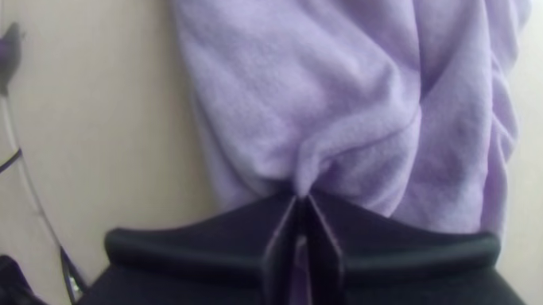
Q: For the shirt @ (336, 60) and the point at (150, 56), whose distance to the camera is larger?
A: The point at (150, 56) is the farther one.
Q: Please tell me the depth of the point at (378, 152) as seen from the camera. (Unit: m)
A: 0.100 m from the camera.
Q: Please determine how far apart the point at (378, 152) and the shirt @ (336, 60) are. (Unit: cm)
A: I'd say 3.9 cm.
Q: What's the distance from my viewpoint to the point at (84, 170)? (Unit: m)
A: I'd estimate 0.149 m.
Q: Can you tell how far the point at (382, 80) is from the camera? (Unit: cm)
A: The camera is 9.6 cm from the point at (382, 80).
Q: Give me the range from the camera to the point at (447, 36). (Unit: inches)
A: It's about 3.5 in away.
